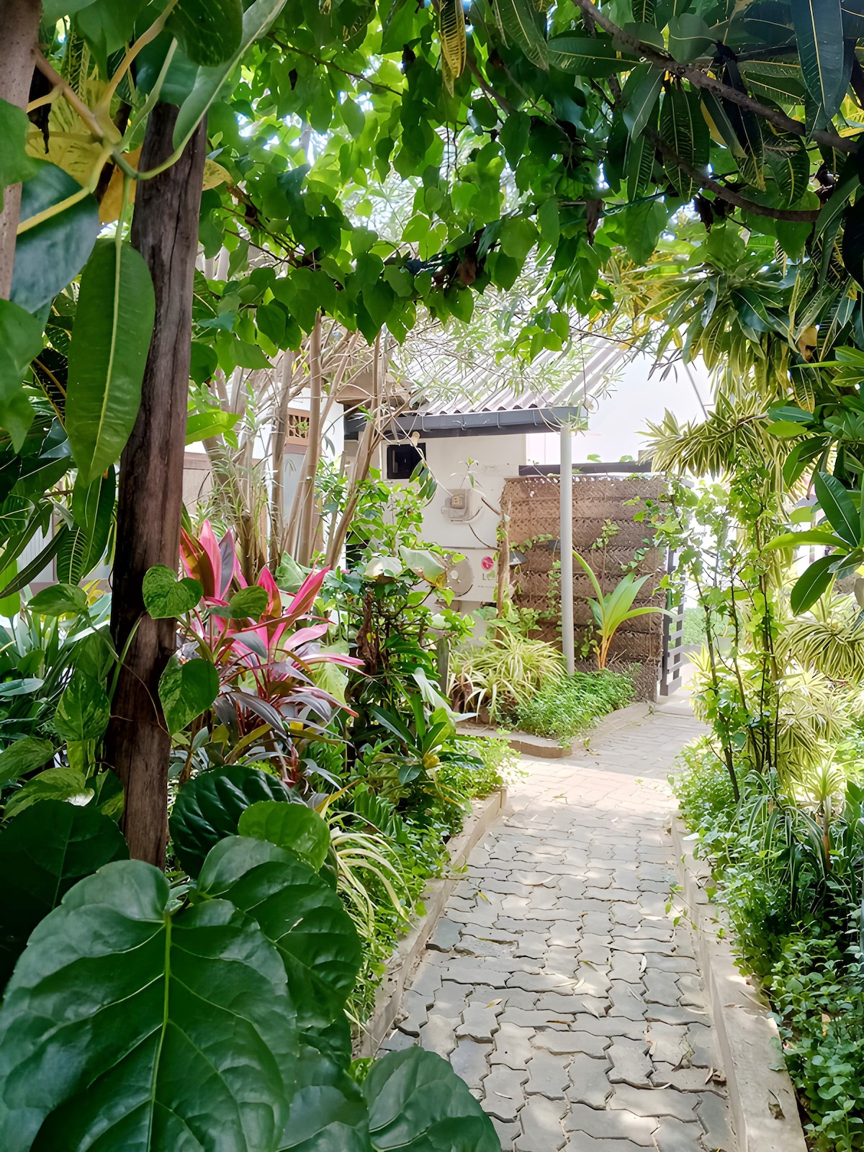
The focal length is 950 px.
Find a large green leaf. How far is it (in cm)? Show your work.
Pixel: (107, 355)
Edges: (89, 482), (121, 245)
Size in pixels = √((121 - 89)² + (482 - 245)²) = 239 px
Physical size ≈ 24.5 cm
Depth = focal length × physical size / size in pixels = 950 × 24.5 / 239 = 97.4 cm
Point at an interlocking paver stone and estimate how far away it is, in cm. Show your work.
Pixel: (610, 1125)
Edges: (566, 1117), (652, 1132)
Size in pixels = √((652 - 566)² + (1132 - 1117)²) = 87 px
Physical size ≈ 24.5 cm
Depth = focal length × physical size / size in pixels = 950 × 24.5 / 87 = 267.5 cm
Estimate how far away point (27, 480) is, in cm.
121.8
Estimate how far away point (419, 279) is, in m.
1.907
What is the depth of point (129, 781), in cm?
112.3
